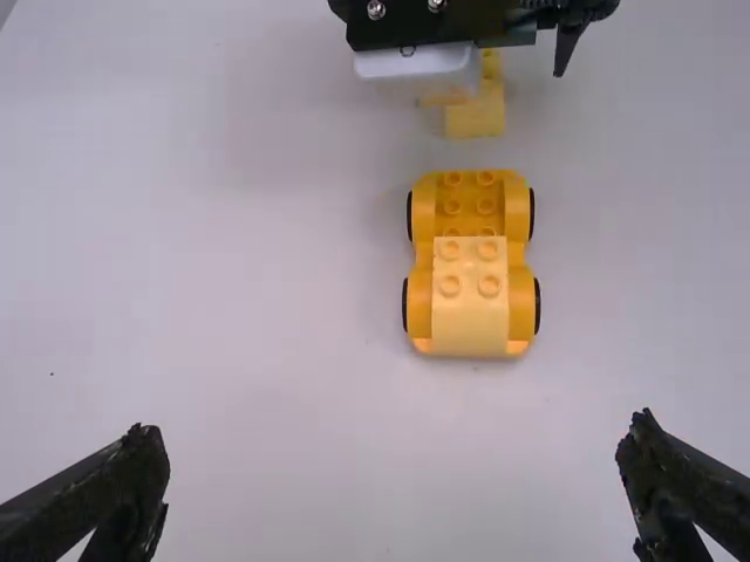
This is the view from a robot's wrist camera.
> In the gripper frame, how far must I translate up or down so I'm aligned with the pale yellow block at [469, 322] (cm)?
down: 2.6 cm
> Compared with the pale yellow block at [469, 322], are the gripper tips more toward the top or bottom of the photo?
bottom
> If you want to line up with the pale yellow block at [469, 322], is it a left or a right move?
right
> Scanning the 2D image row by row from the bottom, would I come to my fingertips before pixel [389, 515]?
no
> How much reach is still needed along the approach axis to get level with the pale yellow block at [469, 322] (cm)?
~9.6 cm
